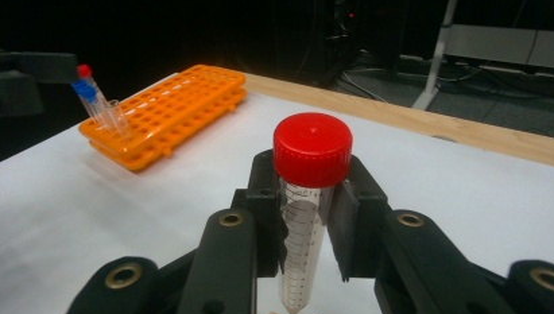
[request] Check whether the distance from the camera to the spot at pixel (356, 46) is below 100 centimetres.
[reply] no
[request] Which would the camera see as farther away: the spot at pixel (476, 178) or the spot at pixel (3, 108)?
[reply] That's the spot at pixel (476, 178).
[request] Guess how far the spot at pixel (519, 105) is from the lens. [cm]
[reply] 150.2 centimetres.
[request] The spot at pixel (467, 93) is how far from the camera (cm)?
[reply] It's roughly 163.1 centimetres from the lens.
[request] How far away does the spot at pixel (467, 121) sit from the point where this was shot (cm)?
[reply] 45.2 centimetres or so.
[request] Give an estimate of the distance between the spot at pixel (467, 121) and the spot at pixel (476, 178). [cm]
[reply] My estimate is 15.4 centimetres.
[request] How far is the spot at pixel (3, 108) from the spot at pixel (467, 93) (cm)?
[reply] It comes to 193.1 centimetres.
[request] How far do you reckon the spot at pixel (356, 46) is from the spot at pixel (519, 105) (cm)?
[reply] Around 101.5 centimetres.
